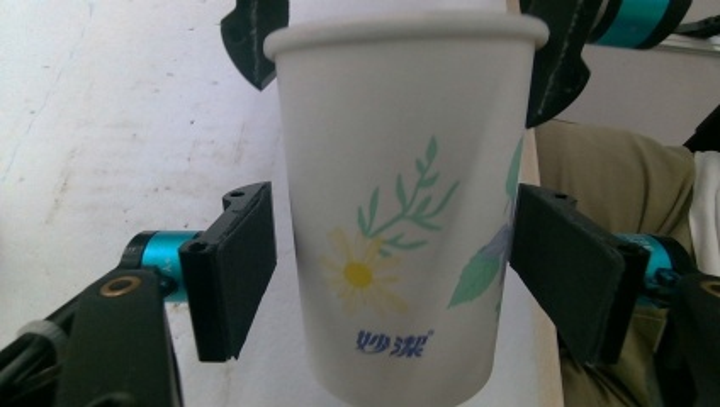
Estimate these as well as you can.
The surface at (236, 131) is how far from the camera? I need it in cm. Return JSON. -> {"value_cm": 22.5}
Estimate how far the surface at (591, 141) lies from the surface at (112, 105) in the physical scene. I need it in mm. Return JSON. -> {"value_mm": 369}
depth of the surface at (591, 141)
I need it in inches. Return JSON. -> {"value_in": 12.5}
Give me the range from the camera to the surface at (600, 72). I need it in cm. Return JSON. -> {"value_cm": 108.7}
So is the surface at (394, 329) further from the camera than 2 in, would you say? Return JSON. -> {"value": true}
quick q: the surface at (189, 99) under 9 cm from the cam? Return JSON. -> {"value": false}
